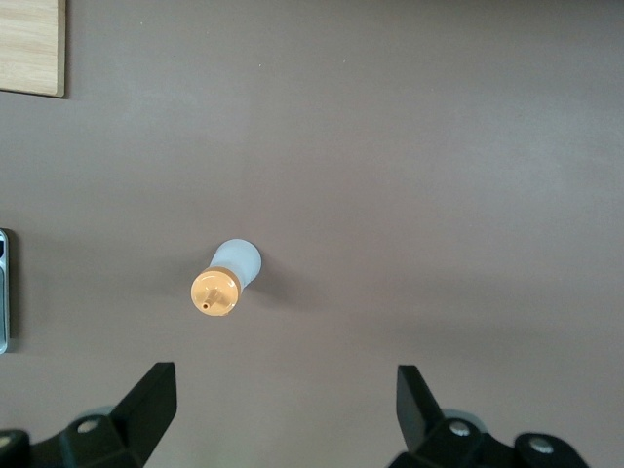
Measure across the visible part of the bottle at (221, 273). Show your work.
Real span: about 4.7 cm
Edge pixels: (210, 265), (242, 289)
Span in pixels = sqrt((242 - 210)^2 + (289 - 265)^2) = 40 px
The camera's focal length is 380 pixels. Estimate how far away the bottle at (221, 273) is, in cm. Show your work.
Distance = focal length * real span / span in pixels = 380 * 4.7 / 40 = 44.6 cm
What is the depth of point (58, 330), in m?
0.602
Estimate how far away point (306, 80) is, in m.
0.533
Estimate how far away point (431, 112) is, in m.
0.537
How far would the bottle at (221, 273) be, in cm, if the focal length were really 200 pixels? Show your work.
Distance = focal length * real span / span in pixels = 200 * 4.7 / 40 = 23.5 cm
